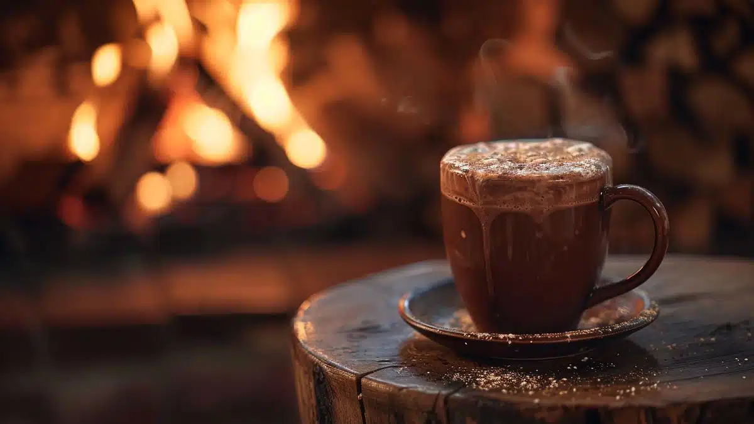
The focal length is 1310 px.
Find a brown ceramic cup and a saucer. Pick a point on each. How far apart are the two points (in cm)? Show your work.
Brown ceramic cup: pixel (535, 232), depth ≈ 70.2 cm
Saucer: pixel (466, 340), depth ≈ 69.5 cm
Difference in the image plane ≈ 6.9 cm
Depth difference = 70.2 − 69.5 = 0.7 cm
Total distance = √(difference in the image plane² + depth difference²) = √(6.9² + 0.7²) = 6.9 cm
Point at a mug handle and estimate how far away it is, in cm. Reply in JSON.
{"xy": [658, 239], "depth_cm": 70.5}
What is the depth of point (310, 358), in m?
0.733
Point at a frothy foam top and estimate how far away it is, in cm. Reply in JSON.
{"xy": [524, 174], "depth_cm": 69.7}
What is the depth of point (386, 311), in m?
0.816
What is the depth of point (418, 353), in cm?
73.2
